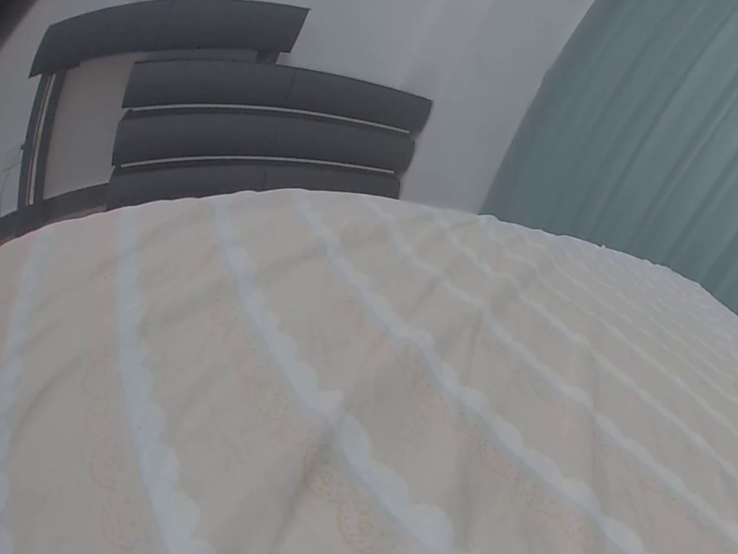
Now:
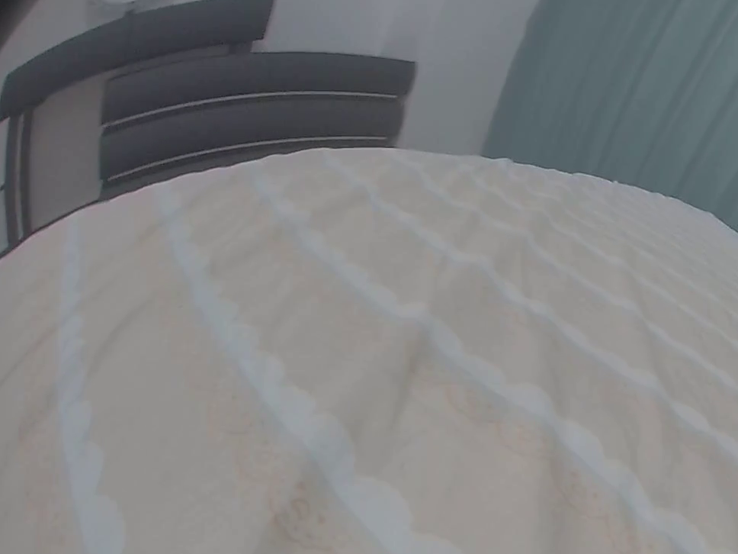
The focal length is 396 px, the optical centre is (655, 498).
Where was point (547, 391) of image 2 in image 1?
[457, 511]
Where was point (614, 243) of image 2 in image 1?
[583, 317]
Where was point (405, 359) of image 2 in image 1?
[306, 466]
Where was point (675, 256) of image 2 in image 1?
[648, 333]
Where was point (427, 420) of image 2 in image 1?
[313, 547]
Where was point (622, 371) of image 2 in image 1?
[554, 480]
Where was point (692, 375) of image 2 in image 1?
[638, 481]
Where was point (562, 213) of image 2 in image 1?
[534, 280]
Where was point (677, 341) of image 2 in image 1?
[628, 438]
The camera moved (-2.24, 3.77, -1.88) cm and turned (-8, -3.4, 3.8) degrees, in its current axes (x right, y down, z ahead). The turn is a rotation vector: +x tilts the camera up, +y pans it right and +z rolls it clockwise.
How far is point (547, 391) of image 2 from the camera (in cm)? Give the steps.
In image 1: (457, 511)
Lens distortion: too large to triangulate
Depth by eye: about 17.5 cm
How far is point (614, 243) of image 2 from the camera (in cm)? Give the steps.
In image 1: (583, 317)
Lens distortion: too large to triangulate
Depth by eye: about 36.9 cm
